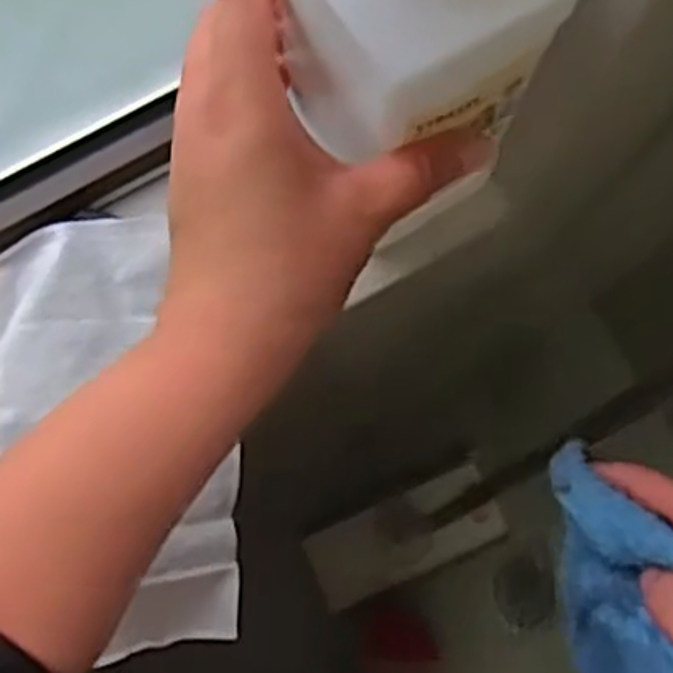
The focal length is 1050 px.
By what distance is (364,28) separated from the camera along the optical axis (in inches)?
12.74

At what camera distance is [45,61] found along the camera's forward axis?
1.688 ft

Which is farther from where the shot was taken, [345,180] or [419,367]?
[419,367]

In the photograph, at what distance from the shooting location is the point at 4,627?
307 mm

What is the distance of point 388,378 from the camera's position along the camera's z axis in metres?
1.349

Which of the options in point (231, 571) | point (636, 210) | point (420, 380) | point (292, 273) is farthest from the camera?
point (420, 380)

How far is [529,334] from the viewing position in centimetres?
132.7

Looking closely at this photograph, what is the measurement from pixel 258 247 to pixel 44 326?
0.562ft

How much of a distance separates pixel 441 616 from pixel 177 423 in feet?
3.602

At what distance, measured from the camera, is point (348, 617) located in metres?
1.357

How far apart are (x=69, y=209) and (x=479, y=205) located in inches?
7.77

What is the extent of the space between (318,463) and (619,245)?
1.475 feet

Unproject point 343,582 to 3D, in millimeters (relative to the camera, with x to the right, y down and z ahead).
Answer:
(6, 296, 1357)

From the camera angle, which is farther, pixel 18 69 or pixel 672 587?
pixel 18 69

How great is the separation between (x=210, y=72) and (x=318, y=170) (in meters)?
0.050

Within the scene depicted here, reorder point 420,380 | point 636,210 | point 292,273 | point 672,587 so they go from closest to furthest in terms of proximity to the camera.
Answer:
point 292,273 < point 672,587 < point 636,210 < point 420,380

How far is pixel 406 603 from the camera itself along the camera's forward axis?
1366mm

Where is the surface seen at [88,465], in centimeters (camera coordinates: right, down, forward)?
(-7.6, 3.9, 32.6)

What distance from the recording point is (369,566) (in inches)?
53.58

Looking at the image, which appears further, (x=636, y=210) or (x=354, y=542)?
(x=354, y=542)

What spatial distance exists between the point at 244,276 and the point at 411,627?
1.076m

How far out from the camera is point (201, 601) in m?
0.495

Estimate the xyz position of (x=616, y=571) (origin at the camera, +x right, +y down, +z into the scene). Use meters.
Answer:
(0.117, 0.097, 0.477)
